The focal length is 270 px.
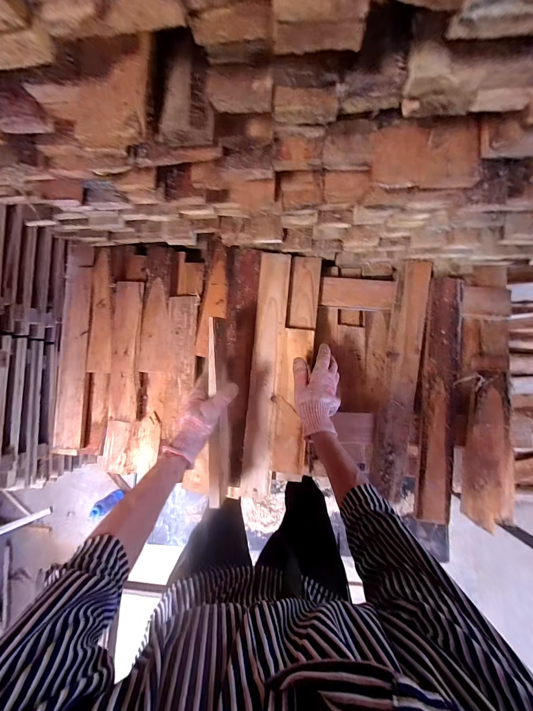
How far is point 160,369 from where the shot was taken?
0.60 m

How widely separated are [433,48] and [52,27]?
1.061ft

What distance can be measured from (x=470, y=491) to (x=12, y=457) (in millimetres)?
1268

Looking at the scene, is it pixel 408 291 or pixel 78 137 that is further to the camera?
pixel 408 291

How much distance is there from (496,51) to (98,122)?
365 millimetres

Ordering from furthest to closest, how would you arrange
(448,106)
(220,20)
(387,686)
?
(448,106)
(220,20)
(387,686)

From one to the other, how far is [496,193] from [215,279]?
49.3 centimetres

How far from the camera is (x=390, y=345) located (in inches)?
23.12

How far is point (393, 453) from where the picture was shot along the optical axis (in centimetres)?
56.2

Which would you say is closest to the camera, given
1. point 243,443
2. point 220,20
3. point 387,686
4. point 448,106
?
point 387,686

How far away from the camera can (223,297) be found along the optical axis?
1.982 feet

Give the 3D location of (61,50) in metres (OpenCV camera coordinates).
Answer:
(-0.203, -0.301, 0.271)

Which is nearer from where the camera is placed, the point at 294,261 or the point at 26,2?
the point at 26,2

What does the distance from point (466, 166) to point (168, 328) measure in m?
0.56

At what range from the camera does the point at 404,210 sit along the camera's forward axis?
1.430 ft

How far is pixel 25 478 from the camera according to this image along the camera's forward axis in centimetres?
94.2

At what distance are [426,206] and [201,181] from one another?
35.4 cm

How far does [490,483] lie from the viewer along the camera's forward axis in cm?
53.3

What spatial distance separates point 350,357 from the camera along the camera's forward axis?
64.5 centimetres

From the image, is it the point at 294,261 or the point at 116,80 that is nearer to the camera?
the point at 116,80

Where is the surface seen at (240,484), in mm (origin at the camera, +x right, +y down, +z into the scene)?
(-54, 262, 560)

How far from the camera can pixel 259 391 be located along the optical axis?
0.58 m

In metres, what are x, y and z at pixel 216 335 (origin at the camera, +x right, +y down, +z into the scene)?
(-0.088, -0.036, 0.487)
